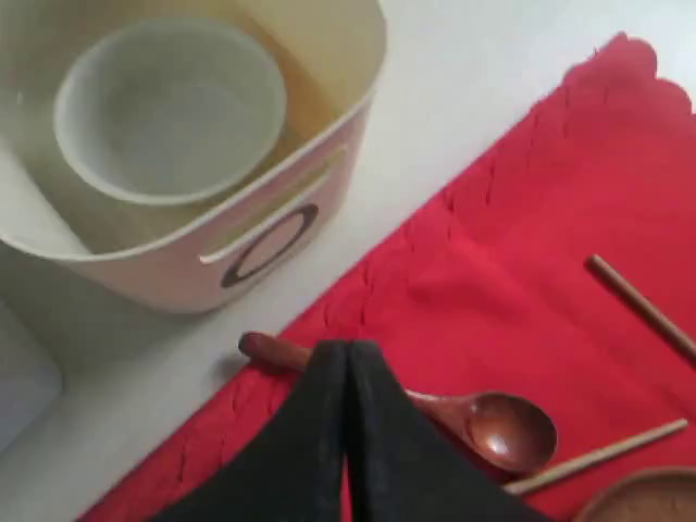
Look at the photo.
Camera-to-point (598, 301) range? Answer: 326 mm
Could you check which is nearer to the camera, point (131, 471) or point (425, 119)? Answer: point (131, 471)
i need the depth for point (452, 104) Answer: 375 mm
Can you measure point (598, 301) to point (425, 119)? Answer: 161 mm
